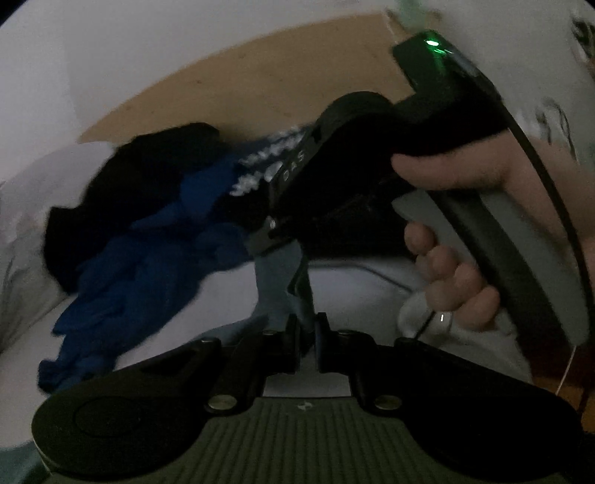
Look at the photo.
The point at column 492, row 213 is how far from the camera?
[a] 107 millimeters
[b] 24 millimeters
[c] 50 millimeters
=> a
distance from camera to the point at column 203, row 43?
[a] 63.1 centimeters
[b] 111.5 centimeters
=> a
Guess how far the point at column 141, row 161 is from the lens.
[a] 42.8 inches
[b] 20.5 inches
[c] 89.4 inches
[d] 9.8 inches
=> b
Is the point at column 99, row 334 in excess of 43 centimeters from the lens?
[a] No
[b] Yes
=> a
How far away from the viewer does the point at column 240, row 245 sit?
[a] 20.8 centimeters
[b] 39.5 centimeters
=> b
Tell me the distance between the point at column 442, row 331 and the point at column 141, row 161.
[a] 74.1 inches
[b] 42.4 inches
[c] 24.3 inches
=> c
